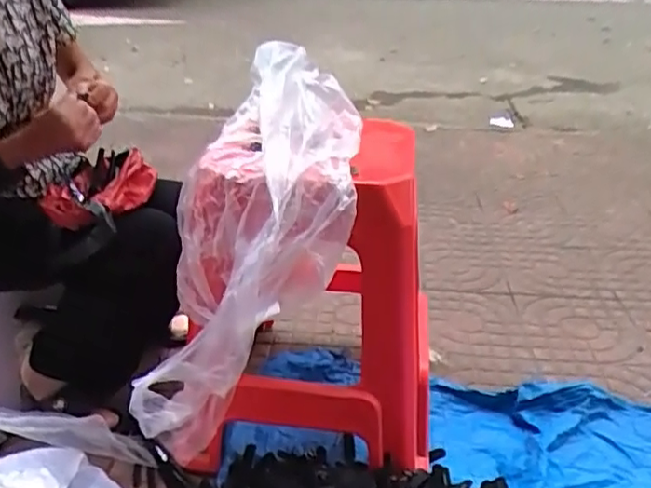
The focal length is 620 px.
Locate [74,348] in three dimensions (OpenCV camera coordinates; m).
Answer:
(-0.548, 0.228, 1.347)

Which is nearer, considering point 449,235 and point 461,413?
point 461,413

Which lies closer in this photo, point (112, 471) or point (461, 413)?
point (112, 471)

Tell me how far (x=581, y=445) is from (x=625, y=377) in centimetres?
31.0

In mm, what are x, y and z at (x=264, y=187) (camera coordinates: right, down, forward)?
(-79, -72, 790)

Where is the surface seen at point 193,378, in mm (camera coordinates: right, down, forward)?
(-180, 183, 840)

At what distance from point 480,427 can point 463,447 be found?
6.9cm

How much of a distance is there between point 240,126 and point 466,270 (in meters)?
0.85

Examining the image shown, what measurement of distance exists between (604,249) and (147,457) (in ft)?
4.40

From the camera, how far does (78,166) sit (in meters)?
1.13

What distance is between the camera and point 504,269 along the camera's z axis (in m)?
1.69

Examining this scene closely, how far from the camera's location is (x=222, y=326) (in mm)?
810

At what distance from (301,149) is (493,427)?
0.64 metres

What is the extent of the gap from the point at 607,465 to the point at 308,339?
0.62 metres

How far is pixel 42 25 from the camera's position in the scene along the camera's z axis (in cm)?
102.1

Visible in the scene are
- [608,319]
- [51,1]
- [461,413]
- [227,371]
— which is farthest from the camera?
[608,319]

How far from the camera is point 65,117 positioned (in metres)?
0.88

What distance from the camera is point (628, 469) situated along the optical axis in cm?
103.3

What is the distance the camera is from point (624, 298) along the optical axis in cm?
154.2

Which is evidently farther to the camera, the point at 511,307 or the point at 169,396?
the point at 511,307

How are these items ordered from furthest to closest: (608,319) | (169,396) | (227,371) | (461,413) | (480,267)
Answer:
(480,267) → (608,319) → (461,413) → (169,396) → (227,371)

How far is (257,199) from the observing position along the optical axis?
0.79m

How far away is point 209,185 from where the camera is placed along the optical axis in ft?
2.71
